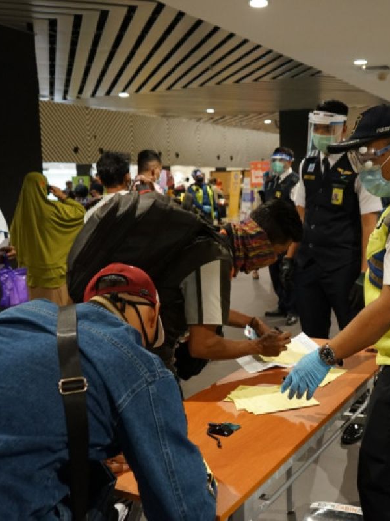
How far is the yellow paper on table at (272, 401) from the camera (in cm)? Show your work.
Edge pixels: (230, 401), (313, 397)
True size ≈ 27.8 cm
Size in pixels = √((313 − 230)² + (401 − 397)²) = 83 px
Focal length ≈ 580 px
Depth = focal length × true size ÷ size in pixels = 580 × 27.8 ÷ 83 = 194.3 cm
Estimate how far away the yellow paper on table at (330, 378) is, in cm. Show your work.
Edge pixels: (319, 386), (344, 368)
True size ≈ 11.5 cm
Size in pixels = √((344 − 319)² + (386 − 368)²) = 31 px
Depth = focal length × true size ÷ size in pixels = 580 × 11.5 ÷ 31 = 215.2 cm
